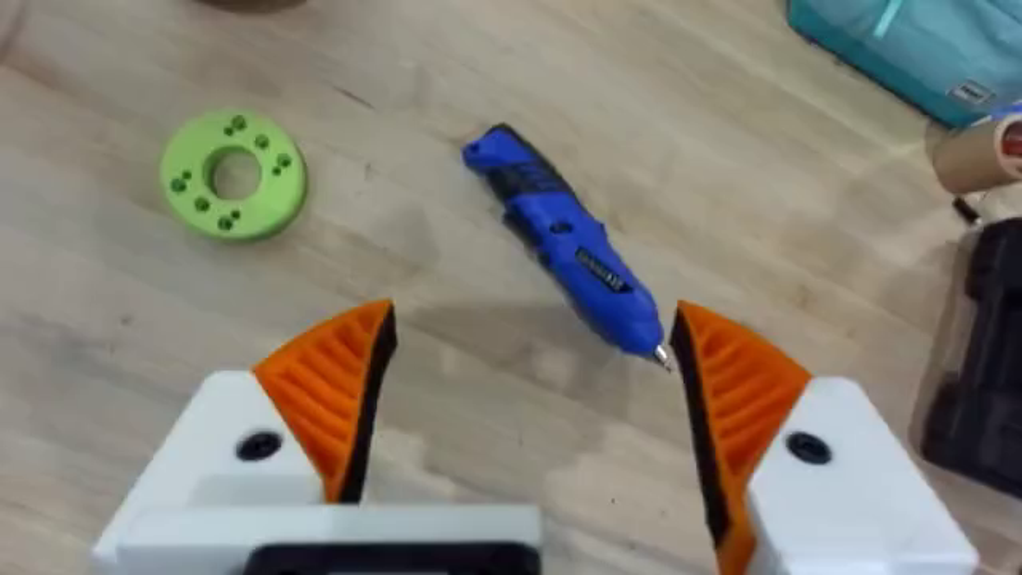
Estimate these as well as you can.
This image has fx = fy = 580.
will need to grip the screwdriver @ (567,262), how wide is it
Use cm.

5.3 cm

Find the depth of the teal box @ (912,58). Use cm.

48.9 cm

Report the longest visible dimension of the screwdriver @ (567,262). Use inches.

9.0 in

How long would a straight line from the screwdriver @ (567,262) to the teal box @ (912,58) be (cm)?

35.0 cm

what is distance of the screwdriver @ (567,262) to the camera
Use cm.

41.8 cm

